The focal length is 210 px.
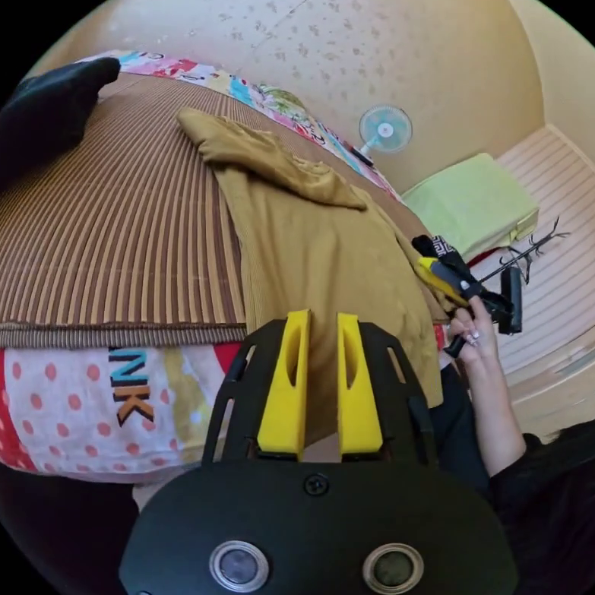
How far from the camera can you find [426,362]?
1.169ft

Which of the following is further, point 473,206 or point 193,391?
point 473,206

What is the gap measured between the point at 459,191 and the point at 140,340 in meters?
2.977

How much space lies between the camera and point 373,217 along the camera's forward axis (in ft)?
1.812

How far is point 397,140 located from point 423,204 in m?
1.173

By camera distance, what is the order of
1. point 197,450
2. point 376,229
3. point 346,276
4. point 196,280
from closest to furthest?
point 197,450, point 196,280, point 346,276, point 376,229

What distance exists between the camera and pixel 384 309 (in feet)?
1.106

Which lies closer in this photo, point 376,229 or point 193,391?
point 193,391

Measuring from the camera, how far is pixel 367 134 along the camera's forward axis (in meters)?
1.415

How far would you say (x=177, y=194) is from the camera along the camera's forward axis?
0.724 feet

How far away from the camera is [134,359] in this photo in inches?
4.66

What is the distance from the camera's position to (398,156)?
1.903 meters

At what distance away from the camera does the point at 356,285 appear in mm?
332

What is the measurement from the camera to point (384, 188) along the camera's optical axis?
1.303 metres

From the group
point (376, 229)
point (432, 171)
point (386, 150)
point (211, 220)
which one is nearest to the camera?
point (211, 220)

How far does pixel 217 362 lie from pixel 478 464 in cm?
52.4

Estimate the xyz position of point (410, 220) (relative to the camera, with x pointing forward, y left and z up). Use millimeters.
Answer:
(1120, -655, 471)

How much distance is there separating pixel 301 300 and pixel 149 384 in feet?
0.560

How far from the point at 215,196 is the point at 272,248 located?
0.106 meters

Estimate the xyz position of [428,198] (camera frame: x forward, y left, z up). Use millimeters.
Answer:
(2179, -1553, 1258)

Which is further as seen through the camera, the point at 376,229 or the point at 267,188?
the point at 376,229

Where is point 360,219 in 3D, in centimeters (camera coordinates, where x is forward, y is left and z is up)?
(51.0, -15.4, 19.8)

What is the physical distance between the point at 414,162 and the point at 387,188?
118.8 centimetres
